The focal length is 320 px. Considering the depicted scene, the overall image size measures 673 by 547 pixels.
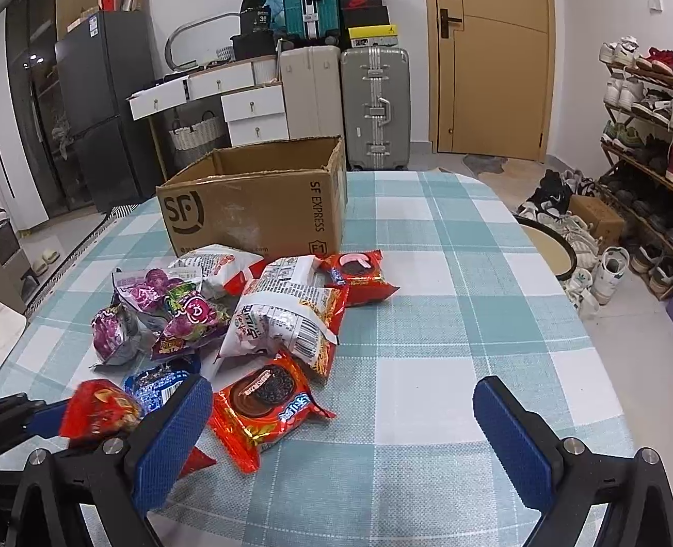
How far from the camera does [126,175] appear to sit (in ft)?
6.584

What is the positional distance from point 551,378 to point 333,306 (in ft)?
0.715

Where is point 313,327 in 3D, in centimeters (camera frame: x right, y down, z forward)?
(-1.9, 4.3, 25.4)

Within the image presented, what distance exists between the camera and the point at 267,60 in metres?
1.538

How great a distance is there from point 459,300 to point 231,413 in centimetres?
25.4

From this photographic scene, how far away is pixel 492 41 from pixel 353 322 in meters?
2.669

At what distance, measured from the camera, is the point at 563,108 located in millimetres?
1738

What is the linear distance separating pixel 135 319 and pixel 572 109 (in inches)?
104.83

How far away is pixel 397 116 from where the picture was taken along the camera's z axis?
173.3 centimetres

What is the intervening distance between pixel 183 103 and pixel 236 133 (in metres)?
0.439

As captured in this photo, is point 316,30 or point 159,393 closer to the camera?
point 159,393

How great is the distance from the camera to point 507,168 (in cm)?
211.9

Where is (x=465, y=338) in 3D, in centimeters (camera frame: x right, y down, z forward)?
(12.5, 6.1, 28.4)

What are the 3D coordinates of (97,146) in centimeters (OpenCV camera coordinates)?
(-190.0, -104.8, 183.8)

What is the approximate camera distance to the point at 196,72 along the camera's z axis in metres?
1.561

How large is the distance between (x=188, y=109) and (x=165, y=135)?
0.281 m

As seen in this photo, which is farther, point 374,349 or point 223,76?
point 223,76

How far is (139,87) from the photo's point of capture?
1.806 meters

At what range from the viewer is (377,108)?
1.707m

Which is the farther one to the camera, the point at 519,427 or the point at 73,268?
the point at 73,268

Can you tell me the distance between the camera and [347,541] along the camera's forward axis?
0.492ft

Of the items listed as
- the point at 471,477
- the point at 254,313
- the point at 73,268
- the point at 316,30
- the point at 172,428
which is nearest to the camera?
the point at 172,428

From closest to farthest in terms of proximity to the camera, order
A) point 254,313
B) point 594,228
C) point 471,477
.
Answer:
point 471,477
point 254,313
point 594,228
